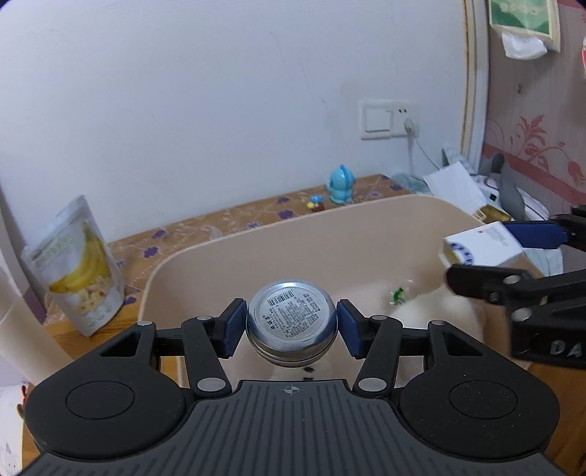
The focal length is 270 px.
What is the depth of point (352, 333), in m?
0.108
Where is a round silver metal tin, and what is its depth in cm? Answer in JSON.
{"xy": [292, 322], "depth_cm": 12.5}
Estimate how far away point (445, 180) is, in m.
0.341
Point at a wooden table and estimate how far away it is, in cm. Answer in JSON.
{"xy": [70, 330], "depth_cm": 28.4}
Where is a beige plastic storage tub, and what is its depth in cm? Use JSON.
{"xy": [330, 238], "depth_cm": 26.3}
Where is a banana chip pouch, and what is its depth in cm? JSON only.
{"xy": [79, 271], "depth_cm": 26.4}
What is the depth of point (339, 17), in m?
0.394
